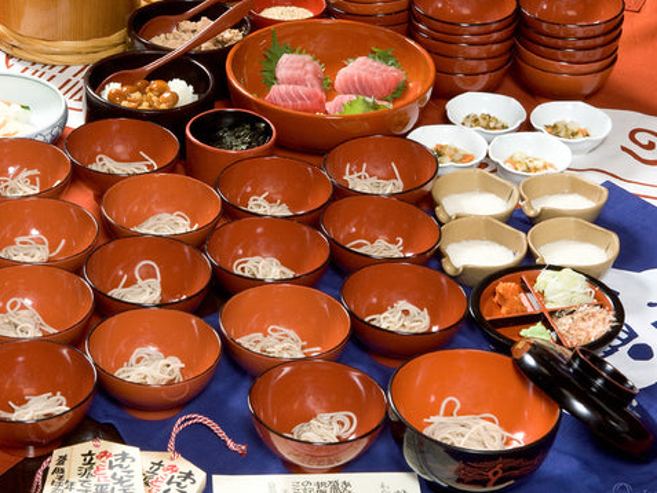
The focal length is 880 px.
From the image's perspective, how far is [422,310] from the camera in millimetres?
1872

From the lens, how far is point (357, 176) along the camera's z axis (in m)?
2.26

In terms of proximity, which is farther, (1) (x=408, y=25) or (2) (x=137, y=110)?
(1) (x=408, y=25)

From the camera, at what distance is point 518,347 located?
1590mm

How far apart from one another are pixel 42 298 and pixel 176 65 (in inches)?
36.3

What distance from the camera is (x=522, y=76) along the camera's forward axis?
268 centimetres

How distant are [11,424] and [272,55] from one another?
1.48 m

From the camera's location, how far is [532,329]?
5.90 ft

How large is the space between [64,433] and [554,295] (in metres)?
1.03

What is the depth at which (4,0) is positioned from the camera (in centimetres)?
252

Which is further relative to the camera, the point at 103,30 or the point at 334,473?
the point at 103,30

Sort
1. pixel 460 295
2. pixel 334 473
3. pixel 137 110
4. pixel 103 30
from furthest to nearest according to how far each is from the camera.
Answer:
pixel 103 30 > pixel 137 110 > pixel 460 295 > pixel 334 473

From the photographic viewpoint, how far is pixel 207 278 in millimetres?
1830

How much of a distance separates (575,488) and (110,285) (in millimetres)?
1009

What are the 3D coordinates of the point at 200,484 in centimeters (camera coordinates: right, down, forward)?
(-21, 39, 144)

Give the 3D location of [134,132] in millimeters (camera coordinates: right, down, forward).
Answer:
(-493, -288, 2218)

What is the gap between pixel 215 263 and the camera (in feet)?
5.99

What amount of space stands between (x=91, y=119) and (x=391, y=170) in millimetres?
791

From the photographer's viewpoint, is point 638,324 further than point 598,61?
No

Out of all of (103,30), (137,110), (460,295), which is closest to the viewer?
(460,295)

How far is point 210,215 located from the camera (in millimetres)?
2058

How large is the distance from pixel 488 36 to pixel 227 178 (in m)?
0.92

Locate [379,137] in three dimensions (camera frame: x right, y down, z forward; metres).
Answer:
(0.13, -0.28, 2.27)
